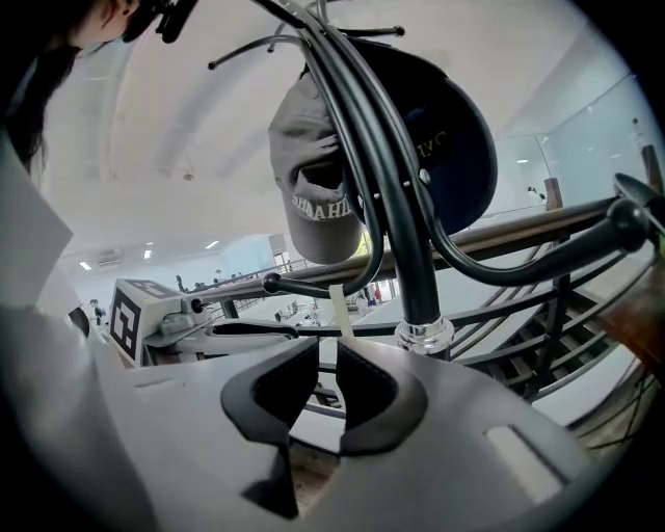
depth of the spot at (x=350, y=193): 14.3 centimeters
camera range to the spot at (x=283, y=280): 15.3 centimeters
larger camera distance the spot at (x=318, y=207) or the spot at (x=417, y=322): the spot at (x=318, y=207)
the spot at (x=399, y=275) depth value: 12.3 centimeters
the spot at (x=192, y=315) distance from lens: 13.1 centimeters
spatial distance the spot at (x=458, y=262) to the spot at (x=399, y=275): 4.6 centimeters
